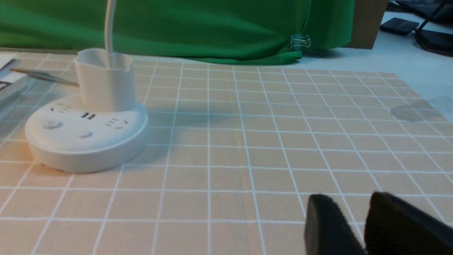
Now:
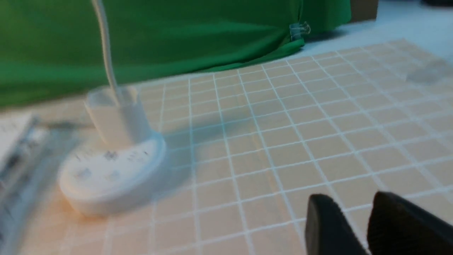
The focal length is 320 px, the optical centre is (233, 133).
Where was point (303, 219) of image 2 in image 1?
[268, 221]
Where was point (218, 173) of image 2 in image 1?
[194, 160]
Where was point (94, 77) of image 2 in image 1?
[88, 38]
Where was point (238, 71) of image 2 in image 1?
[232, 68]
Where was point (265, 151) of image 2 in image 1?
[245, 150]
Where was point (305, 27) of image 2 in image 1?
[306, 40]
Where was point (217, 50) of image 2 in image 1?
[218, 42]
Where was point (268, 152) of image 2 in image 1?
[248, 151]
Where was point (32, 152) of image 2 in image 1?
[4, 94]
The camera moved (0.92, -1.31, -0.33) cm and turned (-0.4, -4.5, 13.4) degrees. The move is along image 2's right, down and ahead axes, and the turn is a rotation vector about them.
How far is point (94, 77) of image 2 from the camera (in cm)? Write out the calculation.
Same point in image 1: (88, 38)
Lens distortion: small
With the camera's turn undone = (88, 38) rotated by (0.4, 4.5, -13.4) degrees = (99, 71)
Disparity in y = 71 − 77 = -6 px, too small to triangulate
Depth ≈ 61.5 cm
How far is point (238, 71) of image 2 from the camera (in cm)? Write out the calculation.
Same point in image 1: (232, 68)
Lens distortion: small
With the camera's turn undone = (232, 68) rotated by (0.4, 4.5, -13.4) degrees = (242, 65)
Disparity in y = 65 − 71 = -6 px, too small to triangulate
Depth ≈ 62.6 cm
